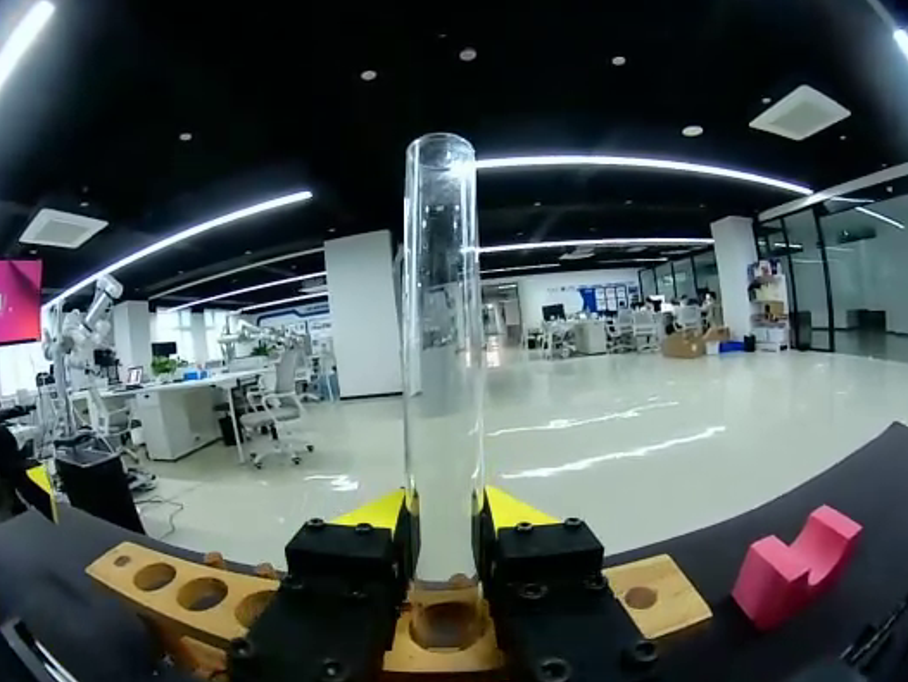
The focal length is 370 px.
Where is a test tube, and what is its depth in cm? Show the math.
Position in the image: (441, 289)
Edge pixels: (404, 390), (482, 390)
Apparent size = 482 − 404 = 78 px
Actual size ≈ 2.0 cm
Depth = focal length × actual size ÷ apparent size = 370 × 2.0 ÷ 78 = 9.5 cm
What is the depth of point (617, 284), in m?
5.464
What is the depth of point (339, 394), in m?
5.106
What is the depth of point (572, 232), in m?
5.210
